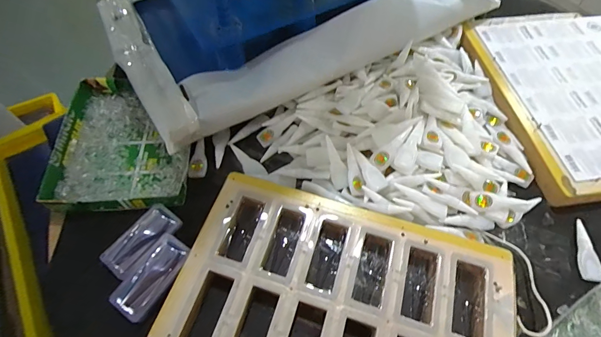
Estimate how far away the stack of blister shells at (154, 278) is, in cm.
44.9
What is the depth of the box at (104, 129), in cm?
57.5
